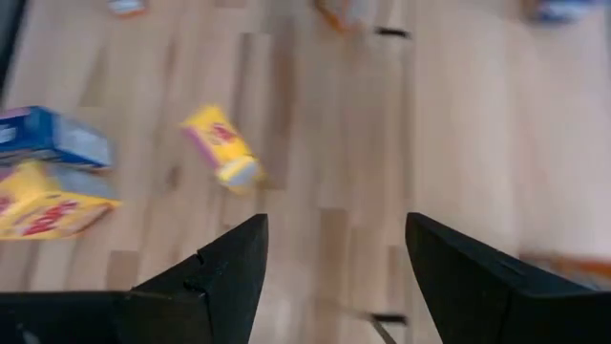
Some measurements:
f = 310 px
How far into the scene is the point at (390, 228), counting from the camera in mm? around 408 mm
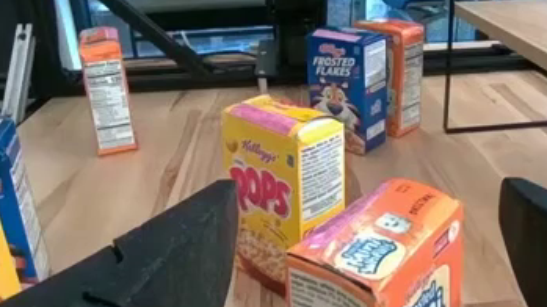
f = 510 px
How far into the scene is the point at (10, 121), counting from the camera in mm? around 344 mm
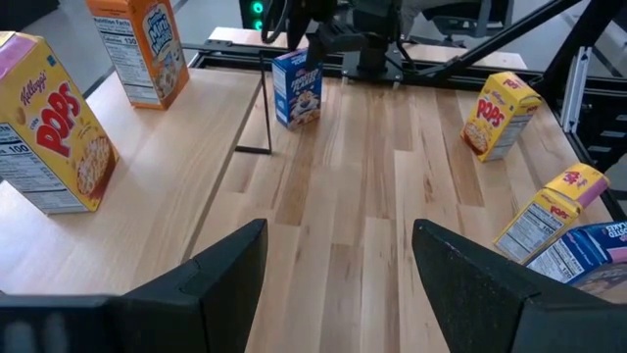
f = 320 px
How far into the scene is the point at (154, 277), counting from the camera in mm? around 239 mm
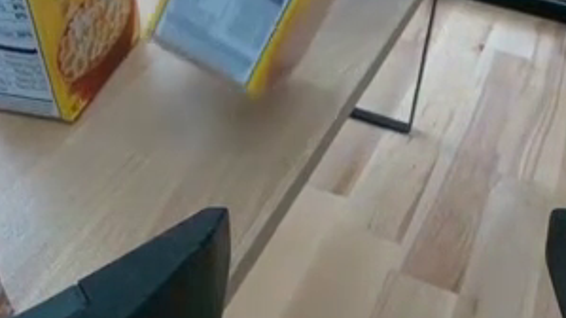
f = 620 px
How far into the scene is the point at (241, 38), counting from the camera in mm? around 202 mm
